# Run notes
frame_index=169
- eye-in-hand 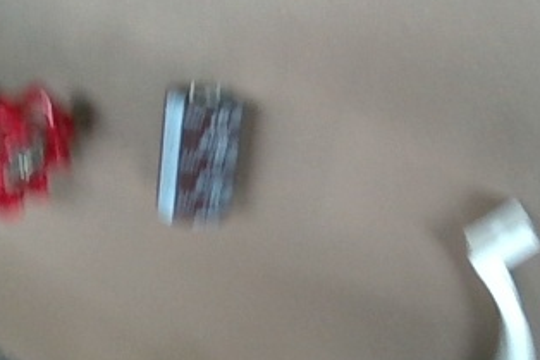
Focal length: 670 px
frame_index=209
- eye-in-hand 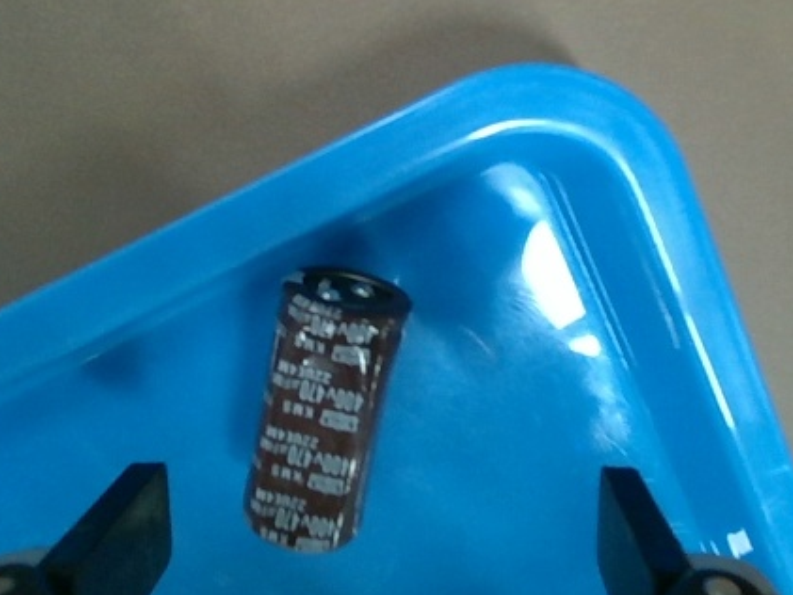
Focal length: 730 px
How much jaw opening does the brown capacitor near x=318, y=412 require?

2.6 cm

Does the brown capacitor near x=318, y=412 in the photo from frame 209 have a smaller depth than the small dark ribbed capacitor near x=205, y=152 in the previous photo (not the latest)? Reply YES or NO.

YES

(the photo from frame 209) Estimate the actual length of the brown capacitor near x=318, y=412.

6.5 cm

